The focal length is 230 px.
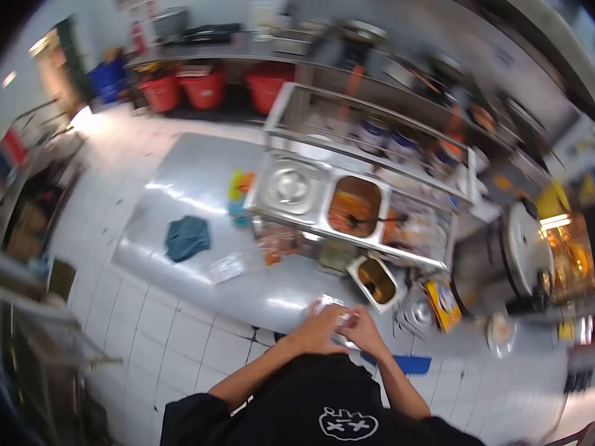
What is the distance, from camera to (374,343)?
435 mm

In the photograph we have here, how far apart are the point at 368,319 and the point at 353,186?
0.397 meters

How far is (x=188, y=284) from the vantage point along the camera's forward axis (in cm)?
72.6

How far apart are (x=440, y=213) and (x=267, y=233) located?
0.659m

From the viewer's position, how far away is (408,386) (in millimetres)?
372

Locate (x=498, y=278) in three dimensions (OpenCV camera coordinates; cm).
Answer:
(85.8, 23.6, 67.2)

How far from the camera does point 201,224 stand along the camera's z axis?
0.710m

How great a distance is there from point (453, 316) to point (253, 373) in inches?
28.10

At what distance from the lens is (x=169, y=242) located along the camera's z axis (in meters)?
0.716

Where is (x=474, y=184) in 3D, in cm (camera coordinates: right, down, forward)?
(52.3, -12.1, 52.2)

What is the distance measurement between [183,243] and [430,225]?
2.856 feet

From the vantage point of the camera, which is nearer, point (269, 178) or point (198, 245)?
point (269, 178)

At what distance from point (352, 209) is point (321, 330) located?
0.349 meters

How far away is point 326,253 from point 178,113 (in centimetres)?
234.4

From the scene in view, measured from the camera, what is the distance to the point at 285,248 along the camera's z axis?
0.766m

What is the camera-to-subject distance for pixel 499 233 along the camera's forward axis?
1.639 ft

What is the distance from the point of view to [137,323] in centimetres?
125.7

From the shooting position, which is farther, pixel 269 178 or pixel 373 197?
pixel 373 197

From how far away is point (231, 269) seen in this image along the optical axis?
70.7 centimetres

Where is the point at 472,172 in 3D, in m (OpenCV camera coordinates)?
(0.511, -0.154, 0.513)
